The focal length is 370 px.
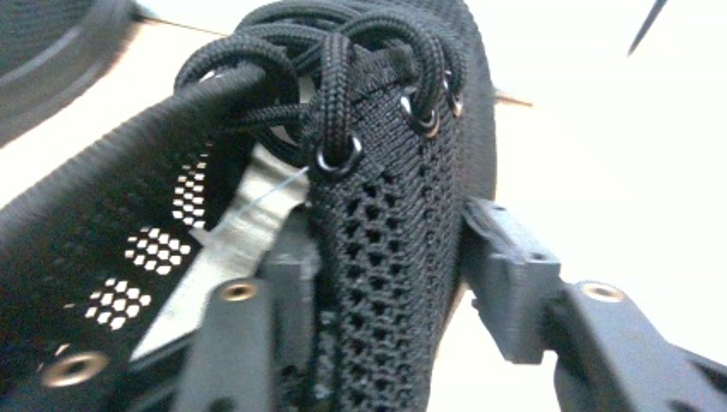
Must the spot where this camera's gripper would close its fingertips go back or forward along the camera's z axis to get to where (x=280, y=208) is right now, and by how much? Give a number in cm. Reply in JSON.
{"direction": "forward", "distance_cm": 4.6}

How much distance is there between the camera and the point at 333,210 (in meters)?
0.077

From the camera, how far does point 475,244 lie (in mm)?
87

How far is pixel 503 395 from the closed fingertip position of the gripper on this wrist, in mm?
65

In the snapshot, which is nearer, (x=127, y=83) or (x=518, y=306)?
(x=518, y=306)

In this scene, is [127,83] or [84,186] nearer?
[84,186]

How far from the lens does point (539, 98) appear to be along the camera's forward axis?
180 millimetres

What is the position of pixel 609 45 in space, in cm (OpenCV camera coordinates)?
(13.4, -8.7, 20.0)

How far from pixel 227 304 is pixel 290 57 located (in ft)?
0.221

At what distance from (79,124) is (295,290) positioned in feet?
0.634

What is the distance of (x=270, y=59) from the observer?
0.314ft

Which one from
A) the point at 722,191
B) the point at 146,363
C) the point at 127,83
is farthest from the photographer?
the point at 127,83

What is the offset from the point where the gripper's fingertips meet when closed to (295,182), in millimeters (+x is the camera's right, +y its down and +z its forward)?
(-38, -17, 53)

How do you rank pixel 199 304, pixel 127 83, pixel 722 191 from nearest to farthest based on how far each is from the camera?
pixel 199 304, pixel 722 191, pixel 127 83

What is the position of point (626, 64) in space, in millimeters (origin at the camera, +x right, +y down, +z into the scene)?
(137, -73, 192)

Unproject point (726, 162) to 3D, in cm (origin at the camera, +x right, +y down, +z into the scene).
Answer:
(15.5, -1.8, 15.8)

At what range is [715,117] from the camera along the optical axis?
171 millimetres

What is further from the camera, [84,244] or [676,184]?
[676,184]

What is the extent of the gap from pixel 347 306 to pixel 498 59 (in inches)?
6.89

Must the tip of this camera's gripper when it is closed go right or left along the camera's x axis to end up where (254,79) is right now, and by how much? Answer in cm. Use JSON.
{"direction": "left", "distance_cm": 3.7}

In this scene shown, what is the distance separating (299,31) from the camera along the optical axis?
100 millimetres

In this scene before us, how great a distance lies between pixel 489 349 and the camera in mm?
126

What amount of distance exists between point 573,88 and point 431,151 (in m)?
0.144

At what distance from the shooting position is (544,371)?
11.9 cm

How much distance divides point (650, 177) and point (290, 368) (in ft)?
0.542

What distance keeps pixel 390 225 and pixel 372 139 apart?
18 millimetres

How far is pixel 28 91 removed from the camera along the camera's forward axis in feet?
0.643
